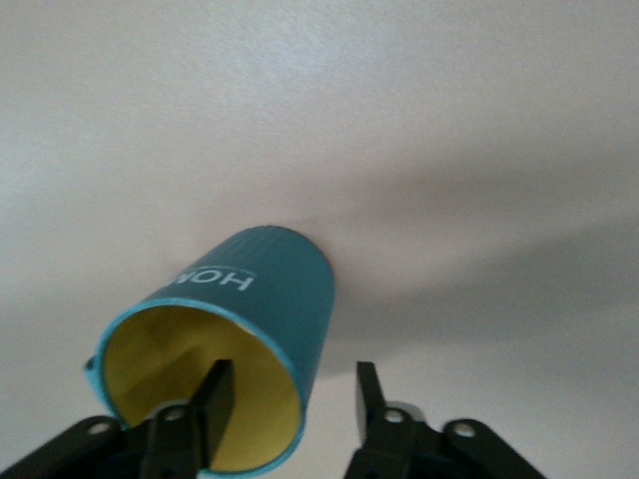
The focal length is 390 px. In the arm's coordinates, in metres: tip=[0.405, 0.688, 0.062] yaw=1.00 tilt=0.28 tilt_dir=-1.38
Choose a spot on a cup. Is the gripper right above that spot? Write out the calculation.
Cup: at (252, 304)
Going straight down, the gripper lands at: (325, 307)
Error right in the picture ≈ -0.012 m
Error up in the picture ≈ 0.042 m
Picture right, in the arm's axes = (cos(yaw), sin(yaw)) = (cos(1.00), sin(1.00)) = (0.540, 0.841)
Picture up, in the arm's axes = (-sin(yaw), cos(yaw)) = (-0.841, 0.540)
Move = error right · picture right + error up · picture up = -0.012 · (0.540, 0.841) + 0.042 · (-0.841, 0.540) = (-0.042, 0.013) m
New position = tip + move = (0.405, 0.688) + (-0.042, 0.013) = (0.363, 0.701) m
Length of the move = √((-0.042)² + 0.013²) = 0.044 m
Lined up (within 0.02 m)? 0.044 ≥ 0.02, so no
